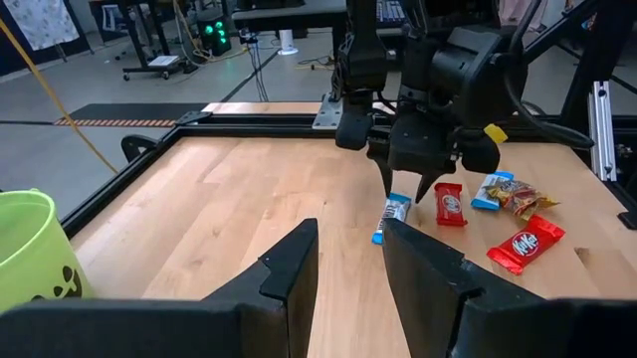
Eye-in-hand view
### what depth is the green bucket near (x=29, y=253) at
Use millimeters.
The scene depth at the green bucket near (x=29, y=253) is 264mm.

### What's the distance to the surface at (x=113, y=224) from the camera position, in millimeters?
The surface at (x=113, y=224) is at a depth of 458mm.

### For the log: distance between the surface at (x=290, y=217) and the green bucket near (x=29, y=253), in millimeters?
Measured in 3D, the distance from the surface at (x=290, y=217) to the green bucket near (x=29, y=253) is 268mm.

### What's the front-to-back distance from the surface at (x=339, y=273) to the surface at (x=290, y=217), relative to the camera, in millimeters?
Along the optical axis, the surface at (x=290, y=217) is offset behind the surface at (x=339, y=273) by 85mm.

